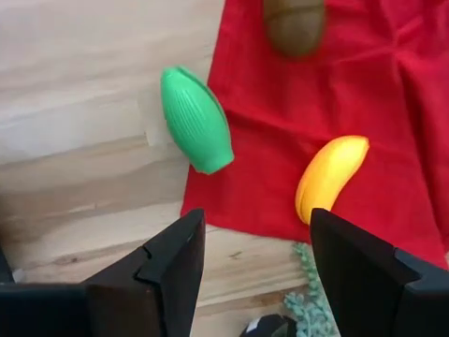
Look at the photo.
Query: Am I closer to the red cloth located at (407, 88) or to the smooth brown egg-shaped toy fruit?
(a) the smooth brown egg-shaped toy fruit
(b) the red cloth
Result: (a) the smooth brown egg-shaped toy fruit
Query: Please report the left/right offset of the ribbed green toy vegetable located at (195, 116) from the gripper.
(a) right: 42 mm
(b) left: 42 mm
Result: (b) left: 42 mm
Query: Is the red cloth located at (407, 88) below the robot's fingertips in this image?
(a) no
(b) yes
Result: (a) no
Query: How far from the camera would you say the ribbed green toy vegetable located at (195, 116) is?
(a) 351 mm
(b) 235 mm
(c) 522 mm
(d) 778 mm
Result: (b) 235 mm
